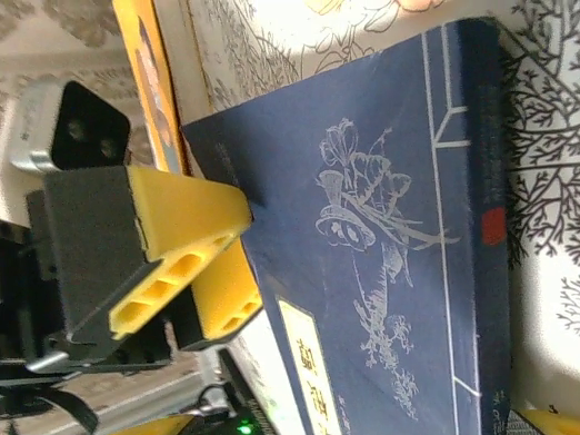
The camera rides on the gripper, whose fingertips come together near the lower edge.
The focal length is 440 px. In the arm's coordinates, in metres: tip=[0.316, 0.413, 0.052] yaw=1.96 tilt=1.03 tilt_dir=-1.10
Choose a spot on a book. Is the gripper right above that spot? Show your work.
Book: pixel (379, 277)
Spot straight below the gripper: (431, 393)
Gap right in the picture: about -0.020 m
Gap up in the picture: about 0.021 m
Picture right, in the arm's axes = (cos(yaw), sin(yaw)) = (cos(1.96), sin(1.96)) = (-0.379, 0.925)
Picture up, in the arm's axes = (-sin(yaw), cos(yaw)) = (-0.925, -0.379)
Move = gap right * picture right + gap up * picture up = -0.020 * (-0.379, 0.925) + 0.021 * (-0.925, -0.379) = (-0.012, -0.026) m
Target = tip + move = (0.316, 0.413) + (-0.012, -0.026) = (0.304, 0.387) m
Length of the move = sqrt((-0.012)^2 + (-0.026)^2) = 0.029 m
Lined up (within 0.02 m)? 0.029 >= 0.02, so no
